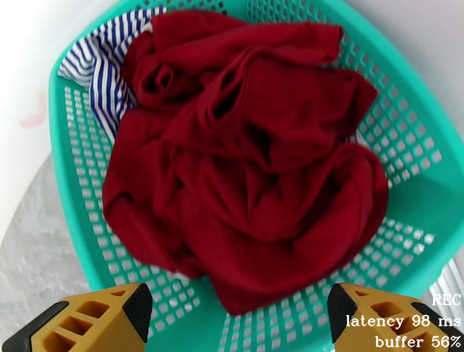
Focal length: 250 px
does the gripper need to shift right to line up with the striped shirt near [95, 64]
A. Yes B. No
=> B. No
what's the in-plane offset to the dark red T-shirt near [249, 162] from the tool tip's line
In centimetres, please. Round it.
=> right: 0cm, up: 2cm
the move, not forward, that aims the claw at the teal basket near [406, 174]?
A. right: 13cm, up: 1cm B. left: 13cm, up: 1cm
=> A. right: 13cm, up: 1cm
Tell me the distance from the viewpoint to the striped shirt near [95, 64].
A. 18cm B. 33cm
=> A. 18cm
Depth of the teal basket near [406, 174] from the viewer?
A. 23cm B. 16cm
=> B. 16cm
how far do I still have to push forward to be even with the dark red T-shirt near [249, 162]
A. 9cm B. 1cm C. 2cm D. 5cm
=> A. 9cm
